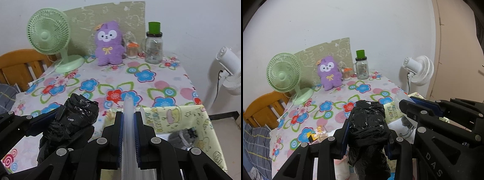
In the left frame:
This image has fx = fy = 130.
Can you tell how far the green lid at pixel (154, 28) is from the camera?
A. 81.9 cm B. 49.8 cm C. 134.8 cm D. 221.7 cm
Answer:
B
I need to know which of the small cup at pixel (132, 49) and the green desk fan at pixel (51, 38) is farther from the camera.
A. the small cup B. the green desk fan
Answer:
A
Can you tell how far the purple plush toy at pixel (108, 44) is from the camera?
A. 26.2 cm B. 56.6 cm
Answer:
B
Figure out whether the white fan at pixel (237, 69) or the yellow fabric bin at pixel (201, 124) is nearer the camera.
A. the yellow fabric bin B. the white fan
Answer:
A
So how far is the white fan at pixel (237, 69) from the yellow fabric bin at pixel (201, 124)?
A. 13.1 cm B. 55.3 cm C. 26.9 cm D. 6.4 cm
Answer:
B
